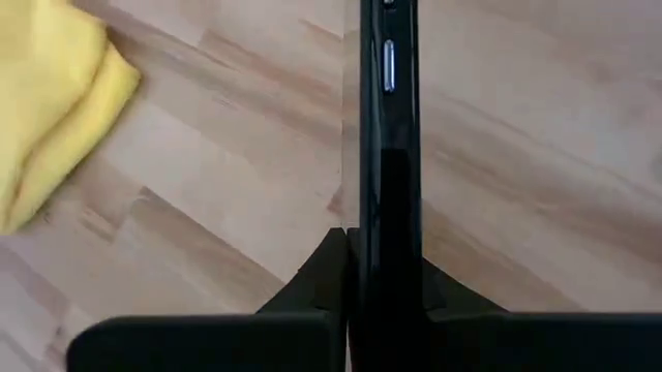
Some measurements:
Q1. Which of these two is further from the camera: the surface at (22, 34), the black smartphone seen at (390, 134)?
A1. the surface at (22, 34)

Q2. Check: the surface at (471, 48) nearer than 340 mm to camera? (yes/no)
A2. yes

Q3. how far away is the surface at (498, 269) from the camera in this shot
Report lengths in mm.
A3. about 172 mm

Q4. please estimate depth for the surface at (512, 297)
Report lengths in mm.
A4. about 169 mm

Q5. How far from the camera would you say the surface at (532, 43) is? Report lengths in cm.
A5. about 17.3 cm

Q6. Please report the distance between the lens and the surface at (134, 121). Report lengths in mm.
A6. about 226 mm

